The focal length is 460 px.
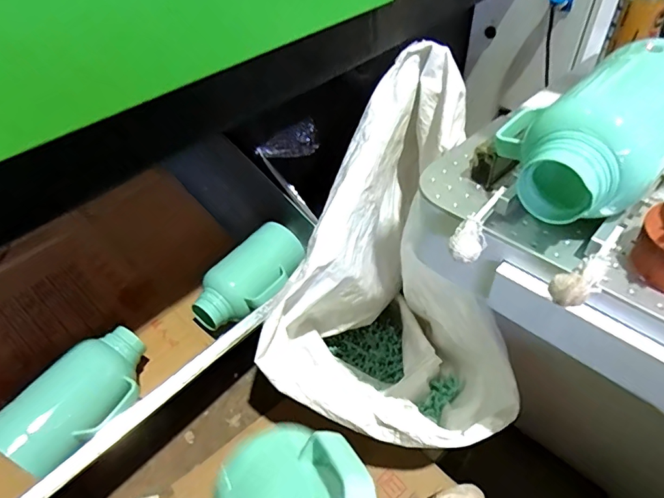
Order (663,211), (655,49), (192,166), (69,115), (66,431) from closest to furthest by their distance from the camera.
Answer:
(69,115)
(663,211)
(655,49)
(66,431)
(192,166)

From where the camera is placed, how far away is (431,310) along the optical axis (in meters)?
0.891

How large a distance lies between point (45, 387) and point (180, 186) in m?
0.492

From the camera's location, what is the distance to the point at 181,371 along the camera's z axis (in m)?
0.742

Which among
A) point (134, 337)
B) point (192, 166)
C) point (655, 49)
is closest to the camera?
point (655, 49)

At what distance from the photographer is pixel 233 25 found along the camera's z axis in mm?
497

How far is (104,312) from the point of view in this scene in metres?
0.888

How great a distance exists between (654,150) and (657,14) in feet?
1.039

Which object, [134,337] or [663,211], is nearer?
[663,211]

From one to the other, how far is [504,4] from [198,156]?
37.04 inches

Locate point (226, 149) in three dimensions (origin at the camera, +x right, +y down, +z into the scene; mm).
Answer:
(-239, -225, 1038)

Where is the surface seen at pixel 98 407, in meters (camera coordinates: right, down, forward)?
(-0.370, 0.251, 0.727)

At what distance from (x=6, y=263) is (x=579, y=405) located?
1167 millimetres

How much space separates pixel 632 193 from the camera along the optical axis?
446 millimetres

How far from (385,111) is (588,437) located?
76.8 centimetres

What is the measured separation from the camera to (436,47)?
2.988 ft

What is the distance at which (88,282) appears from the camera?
0.900m

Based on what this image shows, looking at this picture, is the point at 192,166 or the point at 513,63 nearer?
the point at 192,166

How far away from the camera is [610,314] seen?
1.450ft

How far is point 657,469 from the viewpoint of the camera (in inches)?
32.50

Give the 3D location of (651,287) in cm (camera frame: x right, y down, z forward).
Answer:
(30.9, 3.7, 44.3)

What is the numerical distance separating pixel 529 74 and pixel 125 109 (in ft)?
3.847

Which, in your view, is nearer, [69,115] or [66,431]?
[69,115]
